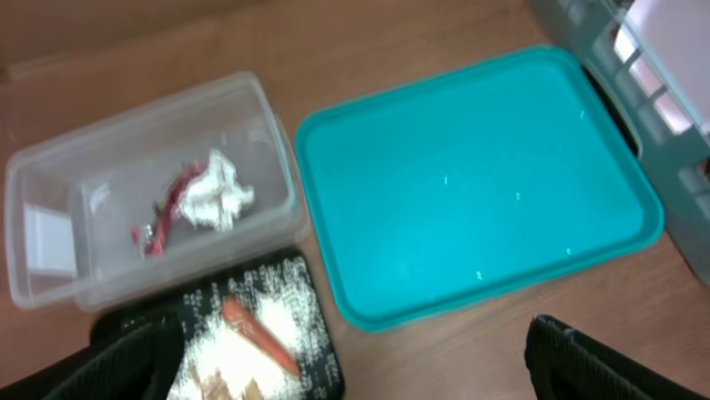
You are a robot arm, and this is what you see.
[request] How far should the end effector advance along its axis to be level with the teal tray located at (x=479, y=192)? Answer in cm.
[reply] I'd say 35.1 centimeters.
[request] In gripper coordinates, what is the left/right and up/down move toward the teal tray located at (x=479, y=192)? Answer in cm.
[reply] Move 15.9 centimeters to the right and 12.3 centimeters down.
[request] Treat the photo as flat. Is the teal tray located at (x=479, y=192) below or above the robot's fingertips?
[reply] The teal tray located at (x=479, y=192) appears above the robot's fingertips in the photo.
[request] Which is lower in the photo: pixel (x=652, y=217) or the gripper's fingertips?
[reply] In the photo, the gripper's fingertips appear lower than pixel (x=652, y=217).
